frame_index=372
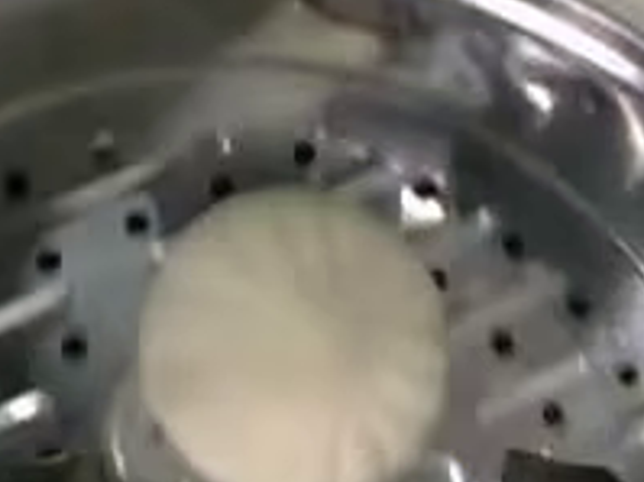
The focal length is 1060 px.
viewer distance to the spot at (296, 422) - 237 mm
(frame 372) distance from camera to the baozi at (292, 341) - 236 mm
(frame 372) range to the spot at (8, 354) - 265 mm
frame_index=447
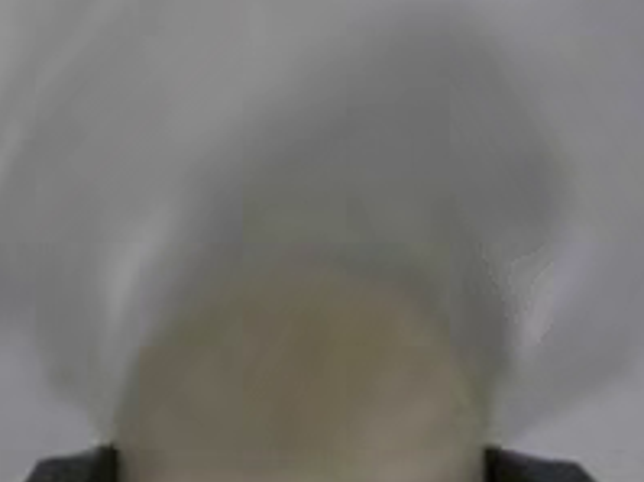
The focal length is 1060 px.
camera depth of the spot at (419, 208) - 241 mm
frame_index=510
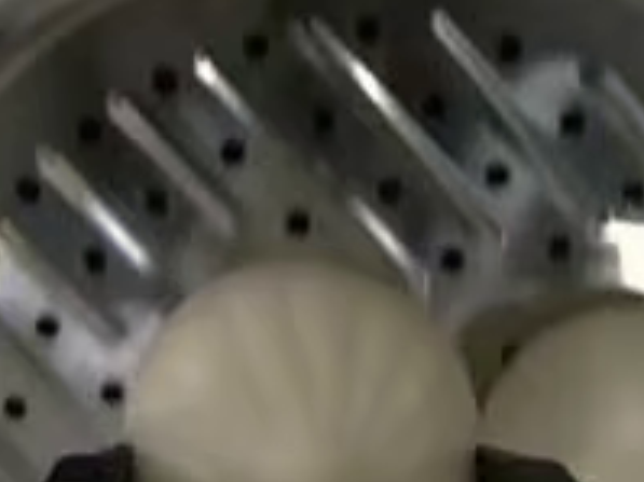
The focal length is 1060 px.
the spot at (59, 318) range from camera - 279 mm
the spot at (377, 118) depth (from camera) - 271 mm
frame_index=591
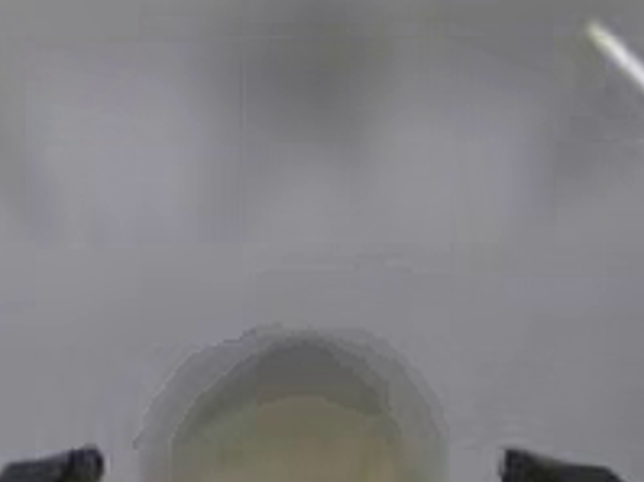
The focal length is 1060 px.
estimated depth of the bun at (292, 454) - 315 mm
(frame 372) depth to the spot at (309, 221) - 250 mm
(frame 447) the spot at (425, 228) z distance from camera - 241 mm
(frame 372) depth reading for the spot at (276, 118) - 287 mm
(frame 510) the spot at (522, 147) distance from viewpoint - 275 mm
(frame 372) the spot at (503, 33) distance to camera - 241 mm
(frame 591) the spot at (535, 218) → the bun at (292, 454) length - 104 mm
